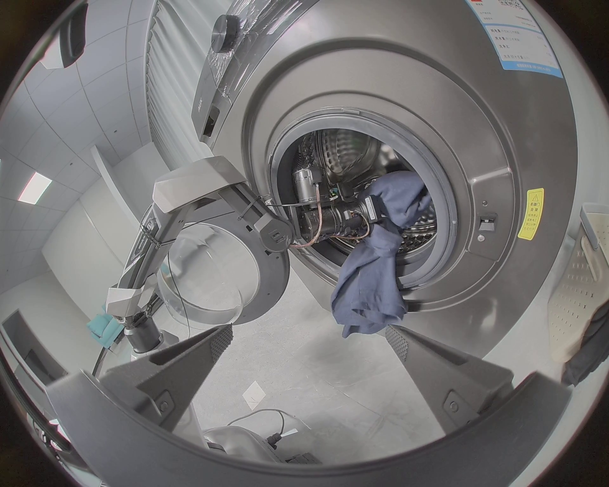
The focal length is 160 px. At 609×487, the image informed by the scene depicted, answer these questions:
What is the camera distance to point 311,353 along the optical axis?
556 mm

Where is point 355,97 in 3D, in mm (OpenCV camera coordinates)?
(50, -142, 124)

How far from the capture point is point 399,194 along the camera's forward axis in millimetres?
261

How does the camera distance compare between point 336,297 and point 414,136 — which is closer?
point 414,136

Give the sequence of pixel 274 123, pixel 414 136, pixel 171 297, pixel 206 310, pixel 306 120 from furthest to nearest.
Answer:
1. pixel 206 310
2. pixel 171 297
3. pixel 274 123
4. pixel 306 120
5. pixel 414 136

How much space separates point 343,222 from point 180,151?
268.7cm

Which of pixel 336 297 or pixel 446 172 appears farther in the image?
pixel 336 297

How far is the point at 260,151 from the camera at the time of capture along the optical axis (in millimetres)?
269

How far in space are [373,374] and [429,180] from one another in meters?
0.543

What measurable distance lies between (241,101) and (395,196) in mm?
299

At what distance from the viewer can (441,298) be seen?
0.215 m

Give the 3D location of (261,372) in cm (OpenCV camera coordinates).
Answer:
(-18.3, 54.2, 57.0)

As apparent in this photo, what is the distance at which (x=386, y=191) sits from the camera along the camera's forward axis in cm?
27.9

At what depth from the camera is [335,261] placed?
0.386 meters

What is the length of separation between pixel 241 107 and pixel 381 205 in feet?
0.978

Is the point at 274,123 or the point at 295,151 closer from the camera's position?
the point at 274,123

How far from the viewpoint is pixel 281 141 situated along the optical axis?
0.715 ft

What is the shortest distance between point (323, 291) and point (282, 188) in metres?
0.357

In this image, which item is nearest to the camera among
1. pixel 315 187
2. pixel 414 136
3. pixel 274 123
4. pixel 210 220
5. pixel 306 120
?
pixel 414 136

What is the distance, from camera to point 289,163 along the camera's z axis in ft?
0.925

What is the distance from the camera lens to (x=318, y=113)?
15.7 centimetres

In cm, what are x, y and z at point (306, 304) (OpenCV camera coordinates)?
(1.0, 29.7, 76.5)

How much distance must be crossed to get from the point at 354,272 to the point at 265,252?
0.215 m
